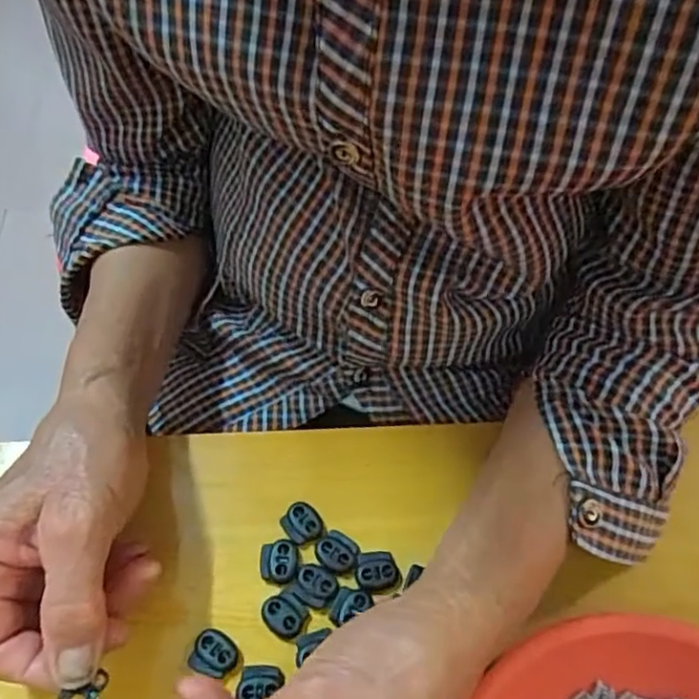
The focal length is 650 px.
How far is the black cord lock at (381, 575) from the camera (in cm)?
32.8
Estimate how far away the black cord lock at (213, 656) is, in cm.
30.5
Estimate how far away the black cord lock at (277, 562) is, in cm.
33.0
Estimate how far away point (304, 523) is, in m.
0.339
